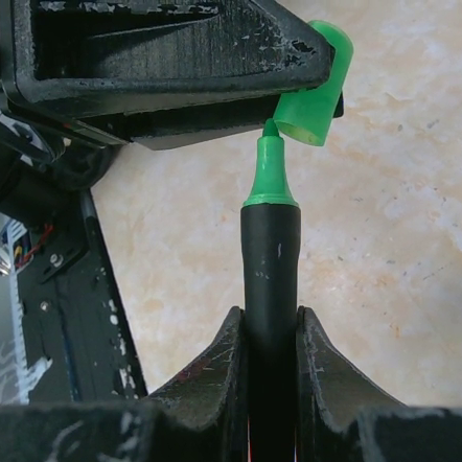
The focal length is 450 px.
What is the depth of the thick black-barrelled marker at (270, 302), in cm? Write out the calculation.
Physical size: about 1.3 cm
Endpoints: (245, 302), (296, 302)
Apparent size = 296 - 245 = 51 px
Depth = focal length * physical size / apparent size = 450 * 1.3 / 51 = 11.5 cm
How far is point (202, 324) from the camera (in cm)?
37.3
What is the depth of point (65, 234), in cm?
50.0
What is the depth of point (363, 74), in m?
0.40
